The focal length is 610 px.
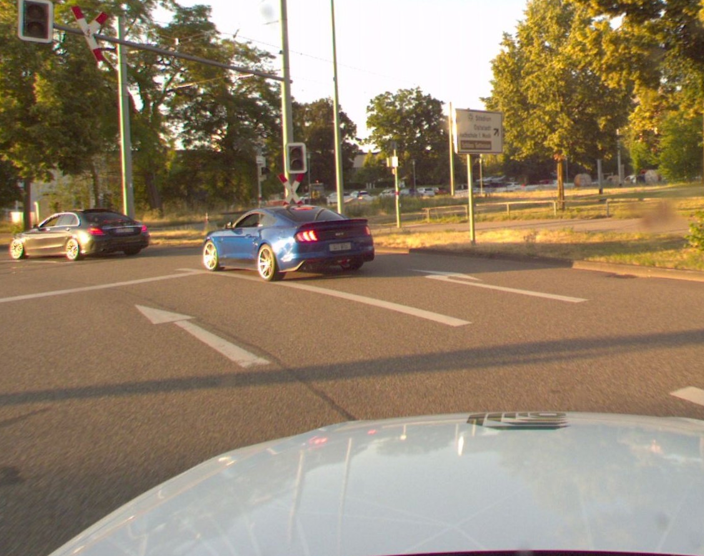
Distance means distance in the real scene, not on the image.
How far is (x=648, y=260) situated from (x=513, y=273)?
93.3 inches

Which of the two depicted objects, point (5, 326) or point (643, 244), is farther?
point (643, 244)

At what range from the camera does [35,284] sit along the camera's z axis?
13905mm

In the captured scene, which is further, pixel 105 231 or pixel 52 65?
pixel 52 65

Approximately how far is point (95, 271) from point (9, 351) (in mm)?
8595

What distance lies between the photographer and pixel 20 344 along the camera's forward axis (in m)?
7.94

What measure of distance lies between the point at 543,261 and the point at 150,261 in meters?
10.5

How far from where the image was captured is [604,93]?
73.3 ft

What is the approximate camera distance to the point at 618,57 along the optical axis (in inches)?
457

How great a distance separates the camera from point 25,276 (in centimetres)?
1602

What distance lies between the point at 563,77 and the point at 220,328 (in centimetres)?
1930

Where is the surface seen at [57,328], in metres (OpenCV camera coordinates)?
(-3.36, 0.52, 8.66)

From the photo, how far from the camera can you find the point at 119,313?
9598 mm

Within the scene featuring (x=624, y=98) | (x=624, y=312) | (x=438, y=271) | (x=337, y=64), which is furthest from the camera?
(x=624, y=98)

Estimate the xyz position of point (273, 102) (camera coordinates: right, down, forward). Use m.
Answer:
(-5.45, -12.95, 46.74)

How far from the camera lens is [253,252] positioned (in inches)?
490

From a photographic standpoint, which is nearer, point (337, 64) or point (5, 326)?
point (5, 326)

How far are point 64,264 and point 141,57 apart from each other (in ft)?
68.3

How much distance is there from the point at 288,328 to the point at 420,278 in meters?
3.71

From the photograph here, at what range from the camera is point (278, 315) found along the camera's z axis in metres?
8.28

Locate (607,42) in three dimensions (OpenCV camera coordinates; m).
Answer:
(5.13, -4.66, 11.00)

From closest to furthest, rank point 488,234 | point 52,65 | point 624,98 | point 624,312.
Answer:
point 624,312 → point 488,234 → point 624,98 → point 52,65

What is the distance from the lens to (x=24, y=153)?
29.4m
